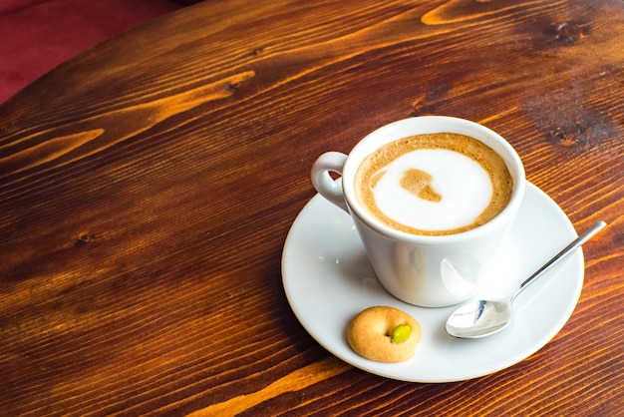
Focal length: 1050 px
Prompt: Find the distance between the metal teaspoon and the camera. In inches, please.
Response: 20.0 inches

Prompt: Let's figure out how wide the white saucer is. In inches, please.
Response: 5.8 inches

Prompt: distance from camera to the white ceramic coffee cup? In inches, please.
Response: 19.4 inches

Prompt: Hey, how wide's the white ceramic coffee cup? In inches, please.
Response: 3.5 inches

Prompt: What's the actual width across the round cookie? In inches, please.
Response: 1.4 inches

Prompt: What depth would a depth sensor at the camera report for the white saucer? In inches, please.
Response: 19.5 inches

